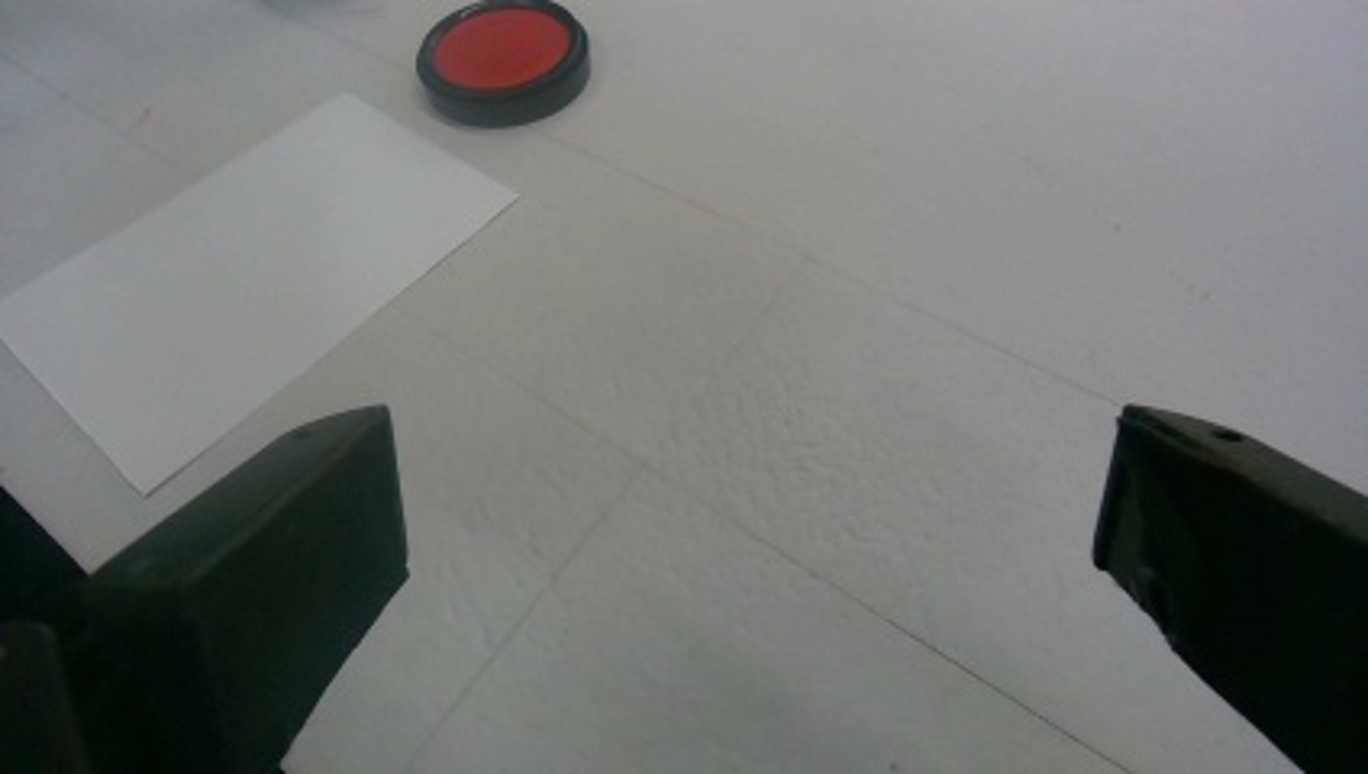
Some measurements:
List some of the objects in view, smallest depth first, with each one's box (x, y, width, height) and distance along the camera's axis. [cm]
white paper sheet: [0, 97, 516, 396], 22.5 cm
red and black button: [416, 0, 174, 126], 27.6 cm

